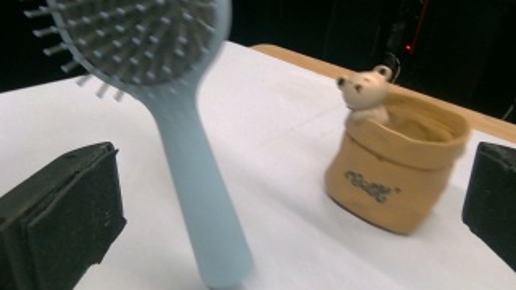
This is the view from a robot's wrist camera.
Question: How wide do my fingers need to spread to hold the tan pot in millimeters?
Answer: about 72 mm

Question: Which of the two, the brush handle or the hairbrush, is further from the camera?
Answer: the brush handle

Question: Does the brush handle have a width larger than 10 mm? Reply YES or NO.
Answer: YES

